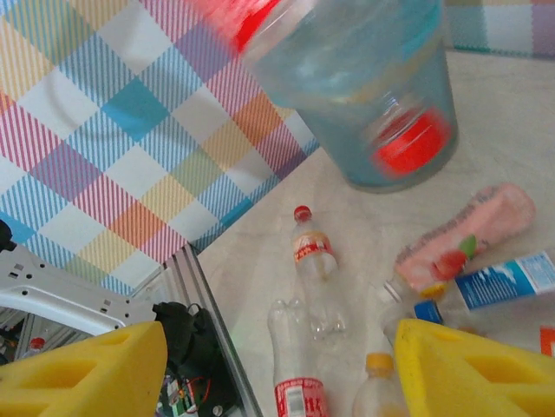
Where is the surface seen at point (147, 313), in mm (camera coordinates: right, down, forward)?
(-170, 140, 459)

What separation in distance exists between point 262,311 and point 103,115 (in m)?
0.448

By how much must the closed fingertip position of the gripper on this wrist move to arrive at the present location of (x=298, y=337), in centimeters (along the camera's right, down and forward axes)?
(3.3, 13.7, 36.5)

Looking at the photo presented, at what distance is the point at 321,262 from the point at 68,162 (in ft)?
1.620

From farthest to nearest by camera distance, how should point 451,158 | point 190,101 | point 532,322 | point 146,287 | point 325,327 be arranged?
point 146,287
point 190,101
point 451,158
point 325,327
point 532,322

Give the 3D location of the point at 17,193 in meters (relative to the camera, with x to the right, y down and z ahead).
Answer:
(-0.466, -0.030, 0.614)

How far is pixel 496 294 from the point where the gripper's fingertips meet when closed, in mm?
342

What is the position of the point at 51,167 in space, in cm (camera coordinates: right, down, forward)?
(-40.6, -7.8, 61.7)

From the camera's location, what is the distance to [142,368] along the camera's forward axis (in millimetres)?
79

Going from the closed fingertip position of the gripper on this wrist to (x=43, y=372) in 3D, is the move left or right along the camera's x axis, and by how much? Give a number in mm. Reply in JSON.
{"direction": "left", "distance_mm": 47}

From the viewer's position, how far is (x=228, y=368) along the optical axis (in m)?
0.527

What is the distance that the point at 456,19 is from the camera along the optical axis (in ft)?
2.266

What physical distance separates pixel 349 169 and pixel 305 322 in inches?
10.10

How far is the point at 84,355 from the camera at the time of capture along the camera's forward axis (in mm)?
71

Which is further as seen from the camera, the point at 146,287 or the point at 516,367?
the point at 146,287

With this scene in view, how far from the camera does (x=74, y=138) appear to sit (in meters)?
0.611

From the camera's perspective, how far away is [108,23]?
1.818 ft

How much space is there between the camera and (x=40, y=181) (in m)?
0.620

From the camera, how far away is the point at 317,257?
1.650ft

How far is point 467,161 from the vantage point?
52.8cm

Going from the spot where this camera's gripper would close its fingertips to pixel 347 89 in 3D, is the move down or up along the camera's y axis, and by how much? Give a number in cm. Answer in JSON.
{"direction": "up", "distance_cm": 17.1}

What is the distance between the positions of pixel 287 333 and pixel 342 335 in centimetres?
7.5

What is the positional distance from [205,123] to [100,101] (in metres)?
0.194

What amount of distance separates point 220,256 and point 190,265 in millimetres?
86

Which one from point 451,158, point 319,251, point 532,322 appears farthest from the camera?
point 451,158

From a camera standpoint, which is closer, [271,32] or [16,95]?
[271,32]

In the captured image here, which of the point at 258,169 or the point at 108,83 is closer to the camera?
the point at 108,83
